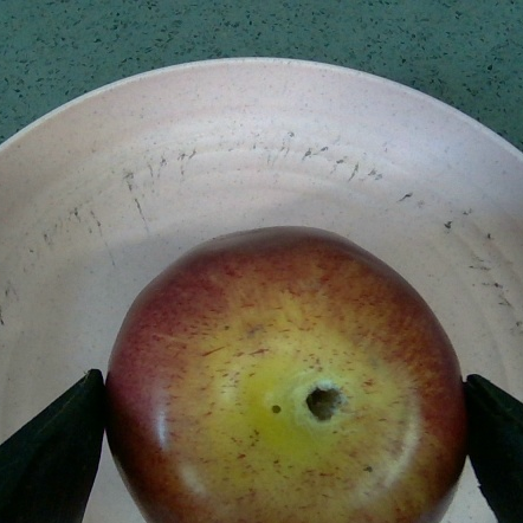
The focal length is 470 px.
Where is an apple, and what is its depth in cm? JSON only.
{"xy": [286, 426], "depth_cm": 7.7}
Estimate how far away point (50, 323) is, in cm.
15.4
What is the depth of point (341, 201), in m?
0.174
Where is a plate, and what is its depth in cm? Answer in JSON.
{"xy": [11, 290], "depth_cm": 15.5}
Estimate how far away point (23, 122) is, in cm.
19.4
